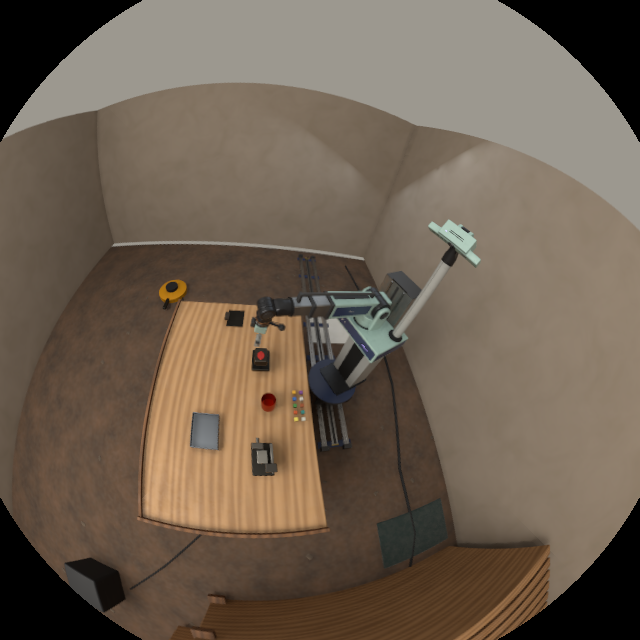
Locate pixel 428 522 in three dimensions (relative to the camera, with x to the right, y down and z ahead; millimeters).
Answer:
(1001, 1867, 1238)

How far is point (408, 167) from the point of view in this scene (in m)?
2.440

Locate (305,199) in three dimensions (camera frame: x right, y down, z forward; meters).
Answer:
(-0.218, -1.810, 2.971)

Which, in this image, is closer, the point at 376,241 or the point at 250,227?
the point at 250,227

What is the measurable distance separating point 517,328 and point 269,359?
1751mm

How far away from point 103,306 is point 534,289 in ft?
14.540

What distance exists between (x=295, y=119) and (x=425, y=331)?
3.122 meters

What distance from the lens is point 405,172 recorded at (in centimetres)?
252.4

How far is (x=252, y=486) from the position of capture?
0.770 m

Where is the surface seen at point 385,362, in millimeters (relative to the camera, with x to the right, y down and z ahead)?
(748, 486, 2413)

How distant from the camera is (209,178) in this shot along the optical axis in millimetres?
2436

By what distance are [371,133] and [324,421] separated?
141.14 inches

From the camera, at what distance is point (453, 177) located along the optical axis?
169.7 cm

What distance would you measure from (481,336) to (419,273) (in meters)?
1.128

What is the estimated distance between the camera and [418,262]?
240.5 centimetres

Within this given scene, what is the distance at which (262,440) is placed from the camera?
3.068 ft

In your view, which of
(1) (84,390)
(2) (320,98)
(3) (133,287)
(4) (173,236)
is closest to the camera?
(1) (84,390)

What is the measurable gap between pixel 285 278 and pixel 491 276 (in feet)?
8.137

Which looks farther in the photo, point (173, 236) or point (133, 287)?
point (173, 236)

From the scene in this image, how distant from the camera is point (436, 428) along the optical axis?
6.178ft

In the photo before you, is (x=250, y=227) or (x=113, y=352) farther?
(x=250, y=227)

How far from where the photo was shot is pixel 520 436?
974mm

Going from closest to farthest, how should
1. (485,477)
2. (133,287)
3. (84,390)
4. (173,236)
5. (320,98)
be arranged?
1. (485,477)
2. (84,390)
3. (320,98)
4. (133,287)
5. (173,236)
